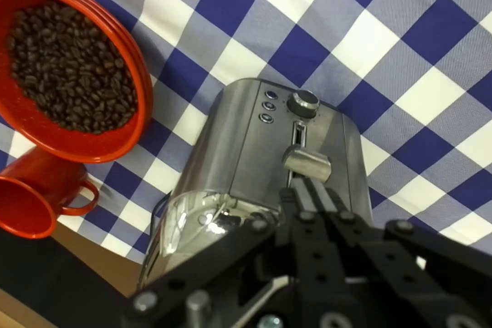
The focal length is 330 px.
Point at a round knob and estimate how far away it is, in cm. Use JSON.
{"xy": [304, 104], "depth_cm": 28.2}
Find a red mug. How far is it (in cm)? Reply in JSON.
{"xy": [48, 177], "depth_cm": 37.9}
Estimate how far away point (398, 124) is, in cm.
33.9
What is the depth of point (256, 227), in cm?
11.7
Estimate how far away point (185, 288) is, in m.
0.089
